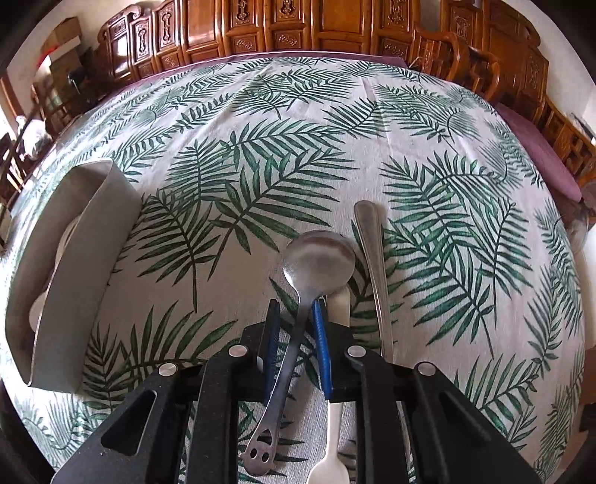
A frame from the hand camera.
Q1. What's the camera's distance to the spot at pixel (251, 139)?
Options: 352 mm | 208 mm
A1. 208 mm

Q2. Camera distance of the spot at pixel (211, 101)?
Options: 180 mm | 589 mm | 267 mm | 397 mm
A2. 267 mm

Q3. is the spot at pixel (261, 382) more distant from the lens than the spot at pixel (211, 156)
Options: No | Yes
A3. No

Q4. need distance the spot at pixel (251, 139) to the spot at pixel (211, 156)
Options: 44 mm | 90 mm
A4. 44 mm

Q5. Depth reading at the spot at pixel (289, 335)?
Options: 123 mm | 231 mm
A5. 123 mm

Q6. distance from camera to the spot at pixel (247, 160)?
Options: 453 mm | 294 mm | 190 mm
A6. 190 mm

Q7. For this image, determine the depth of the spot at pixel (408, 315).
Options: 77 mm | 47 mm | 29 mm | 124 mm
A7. 124 mm

